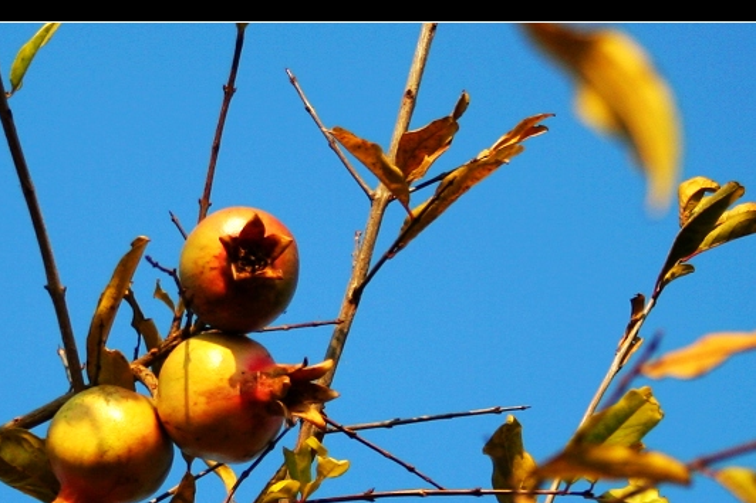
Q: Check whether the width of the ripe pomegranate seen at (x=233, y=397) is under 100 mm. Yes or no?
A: yes
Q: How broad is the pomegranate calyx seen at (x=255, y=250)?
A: 35 mm
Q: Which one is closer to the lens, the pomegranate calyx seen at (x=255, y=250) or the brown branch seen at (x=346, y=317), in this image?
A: the pomegranate calyx
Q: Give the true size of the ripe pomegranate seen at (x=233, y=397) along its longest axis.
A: 93 mm
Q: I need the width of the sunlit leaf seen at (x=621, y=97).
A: 24 mm
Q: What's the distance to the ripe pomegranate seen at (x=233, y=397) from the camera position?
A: 751 mm
